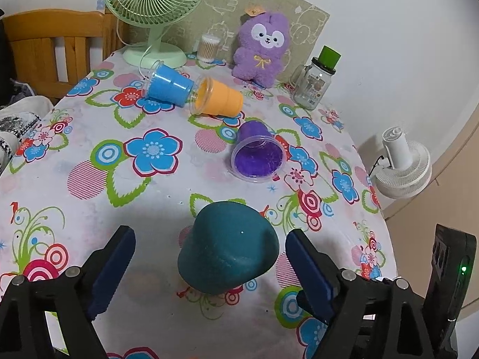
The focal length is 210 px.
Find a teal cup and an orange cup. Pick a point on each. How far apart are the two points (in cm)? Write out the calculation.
Teal cup: pixel (228, 253), depth ~ 12.6 cm
Orange cup: pixel (217, 98), depth ~ 34.7 cm
Offset in the image plane ~ 17.3 cm
Depth offset = 34.7 - 12.6 = 22.1 cm
Total distance = sqrt(offset in the image plane**2 + depth offset**2) = sqrt(17.3**2 + 22.1**2) = 28.1 cm
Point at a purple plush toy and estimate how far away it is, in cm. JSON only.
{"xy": [260, 45], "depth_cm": 47.1}
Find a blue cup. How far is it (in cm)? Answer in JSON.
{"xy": [169, 84], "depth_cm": 34.7}
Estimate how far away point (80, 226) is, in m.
0.208
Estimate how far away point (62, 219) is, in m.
0.204
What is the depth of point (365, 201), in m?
0.365
